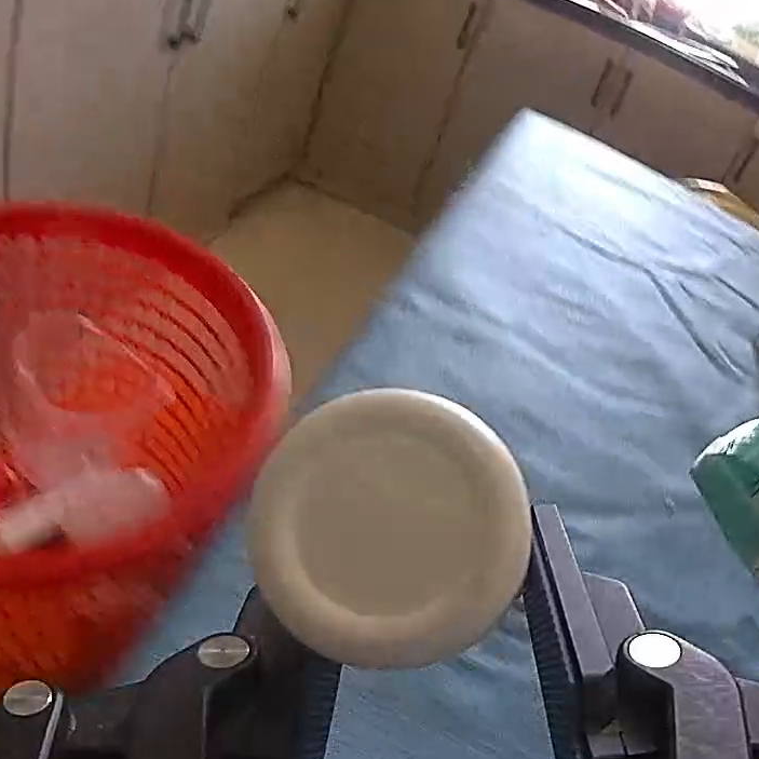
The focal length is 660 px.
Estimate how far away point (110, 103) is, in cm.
89.3
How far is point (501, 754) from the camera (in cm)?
16.9
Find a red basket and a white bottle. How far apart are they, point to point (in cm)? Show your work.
Red basket: pixel (35, 391), depth ≈ 26.3 cm
White bottle: pixel (388, 528), depth ≈ 7.4 cm
Difference across the image ≈ 17.9 cm
Depth difference = 26.3 - 7.4 = 18.9 cm
Straight-line distance = √(difference across the image² + depth difference²) = √(17.9² + 18.9²) = 26.0 cm
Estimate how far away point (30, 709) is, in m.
0.062
